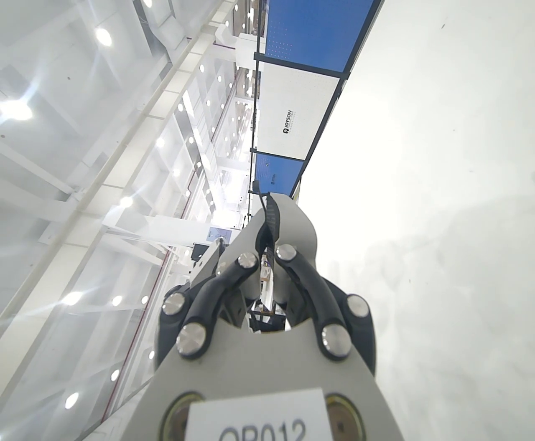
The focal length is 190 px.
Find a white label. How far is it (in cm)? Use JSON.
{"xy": [285, 415], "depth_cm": 4.5}
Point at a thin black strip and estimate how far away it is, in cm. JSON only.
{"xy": [261, 57], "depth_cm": 208.9}
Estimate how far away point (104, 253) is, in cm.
365.0
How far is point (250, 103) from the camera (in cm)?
598.5
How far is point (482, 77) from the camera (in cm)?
13.3
